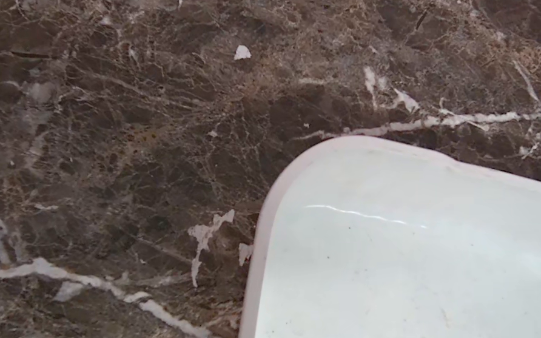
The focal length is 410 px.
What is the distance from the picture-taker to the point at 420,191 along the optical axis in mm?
218

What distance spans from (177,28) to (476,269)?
0.753 feet

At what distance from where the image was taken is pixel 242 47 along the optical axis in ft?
0.840

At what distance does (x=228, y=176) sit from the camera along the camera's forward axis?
233mm

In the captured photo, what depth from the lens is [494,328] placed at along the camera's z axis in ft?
0.797

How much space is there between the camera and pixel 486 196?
214 mm

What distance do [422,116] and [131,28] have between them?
0.187 metres

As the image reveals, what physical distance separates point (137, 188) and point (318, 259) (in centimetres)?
10.6

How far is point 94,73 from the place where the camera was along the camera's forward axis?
231 mm

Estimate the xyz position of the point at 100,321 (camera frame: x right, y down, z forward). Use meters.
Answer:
(-0.084, 0.072, 0.199)

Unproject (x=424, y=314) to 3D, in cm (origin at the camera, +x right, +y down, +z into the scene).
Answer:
(9.3, 8.3, 23.4)

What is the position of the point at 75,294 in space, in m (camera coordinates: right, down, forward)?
(-0.096, 0.059, 0.200)

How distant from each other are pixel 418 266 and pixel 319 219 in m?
0.069

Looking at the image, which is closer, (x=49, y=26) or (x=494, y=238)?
(x=49, y=26)

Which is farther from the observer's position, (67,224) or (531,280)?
(531,280)

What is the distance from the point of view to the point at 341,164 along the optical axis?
0.193 m

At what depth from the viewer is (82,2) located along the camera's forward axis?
239 mm

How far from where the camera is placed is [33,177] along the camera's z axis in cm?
21.0

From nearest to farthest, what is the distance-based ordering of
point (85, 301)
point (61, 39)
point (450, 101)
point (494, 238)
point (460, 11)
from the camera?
1. point (85, 301)
2. point (61, 39)
3. point (494, 238)
4. point (450, 101)
5. point (460, 11)

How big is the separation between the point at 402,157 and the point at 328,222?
0.214 ft

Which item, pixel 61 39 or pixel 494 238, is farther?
pixel 494 238

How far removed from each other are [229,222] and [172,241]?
32 mm

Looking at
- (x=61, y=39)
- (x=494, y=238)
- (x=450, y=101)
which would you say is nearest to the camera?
(x=61, y=39)
